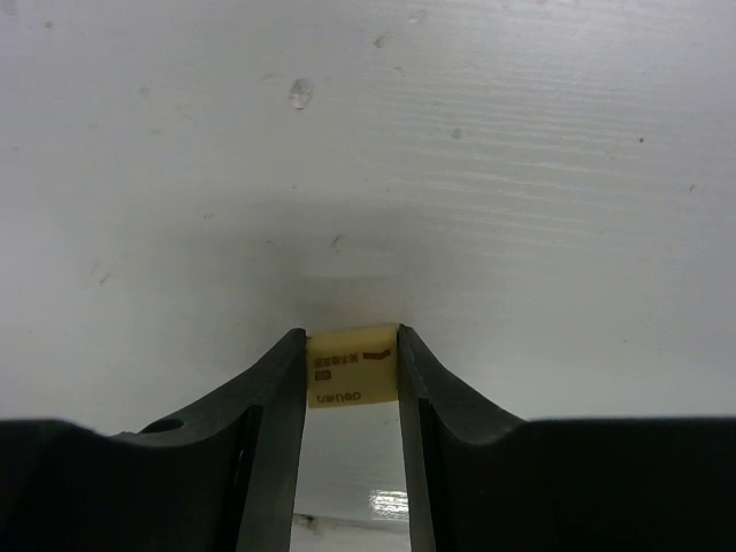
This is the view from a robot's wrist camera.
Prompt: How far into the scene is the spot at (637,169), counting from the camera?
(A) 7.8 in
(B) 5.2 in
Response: B

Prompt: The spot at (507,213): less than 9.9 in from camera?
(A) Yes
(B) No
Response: A

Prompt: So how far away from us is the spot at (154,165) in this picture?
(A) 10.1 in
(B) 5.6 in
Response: B

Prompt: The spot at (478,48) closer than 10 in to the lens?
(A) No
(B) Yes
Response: B

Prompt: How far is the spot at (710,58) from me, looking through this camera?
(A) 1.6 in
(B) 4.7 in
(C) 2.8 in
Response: B

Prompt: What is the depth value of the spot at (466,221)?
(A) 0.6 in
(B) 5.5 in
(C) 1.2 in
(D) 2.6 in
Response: B

